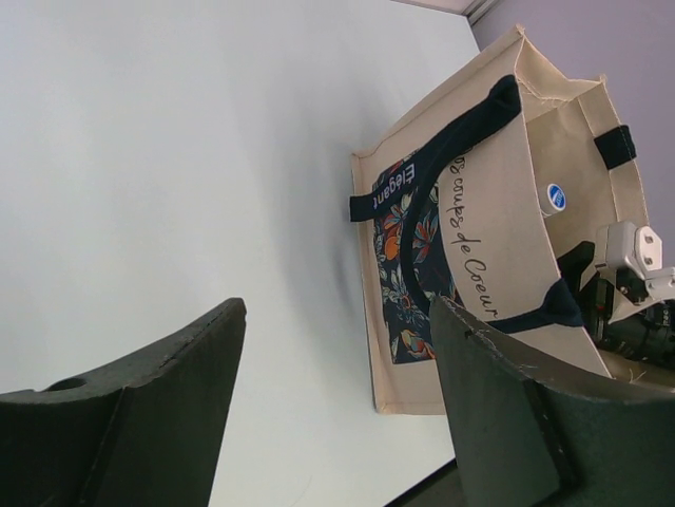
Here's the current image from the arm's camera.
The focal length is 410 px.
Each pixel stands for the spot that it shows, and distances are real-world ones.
Operator: Estimate the distance that separates pixel x=542, y=240 and pixel x=85, y=324.
Robot: about 14.9 in
Operator: How far away does pixel x=377, y=438 sit from the point where this was shot?
Robot: about 18.4 in
Operator: farther from camera: pixel x=85, y=324 than pixel x=571, y=128? Answer yes or no.
Robot: no
Operator: How far is pixel x=33, y=264 from me, looking through this camera?
Robot: about 13.6 in
Operator: So how far away from us is pixel x=81, y=76 in this picture?
Robot: about 16.0 in
Operator: Distance of pixel x=377, y=438 relative to pixel x=33, y=264?
Robot: about 15.1 in
Operator: How much farther away does pixel x=252, y=126 sit than pixel x=542, y=240?
Robot: about 7.8 in
Operator: Judging from the image, how far is pixel x=81, y=76 from pixel x=571, y=128?
Robot: about 20.4 in
